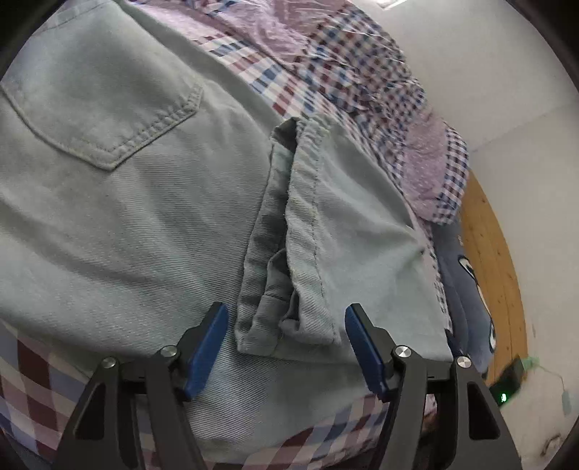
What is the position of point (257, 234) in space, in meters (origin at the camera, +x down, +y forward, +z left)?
(-0.010, 0.133, 0.017)

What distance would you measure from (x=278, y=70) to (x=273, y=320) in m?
0.505

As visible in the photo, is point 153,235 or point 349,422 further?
point 349,422

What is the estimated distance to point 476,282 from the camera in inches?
27.05

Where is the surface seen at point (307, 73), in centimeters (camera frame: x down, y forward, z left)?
(-45.1, 43.3, -5.7)

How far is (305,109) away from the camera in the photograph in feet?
1.159

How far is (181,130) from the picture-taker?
0.115 metres

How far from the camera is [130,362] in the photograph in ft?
0.197

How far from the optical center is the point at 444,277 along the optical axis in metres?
0.745

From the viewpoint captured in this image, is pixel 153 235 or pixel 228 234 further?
pixel 228 234

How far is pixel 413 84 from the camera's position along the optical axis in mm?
641

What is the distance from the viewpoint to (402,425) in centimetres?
4.0

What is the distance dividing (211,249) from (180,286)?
0.027 metres

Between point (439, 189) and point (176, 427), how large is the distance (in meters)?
0.975

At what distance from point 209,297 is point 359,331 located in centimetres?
7.4

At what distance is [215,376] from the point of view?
90 millimetres

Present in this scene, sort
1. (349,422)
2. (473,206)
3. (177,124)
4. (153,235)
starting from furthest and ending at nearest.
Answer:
(473,206) > (349,422) > (177,124) > (153,235)
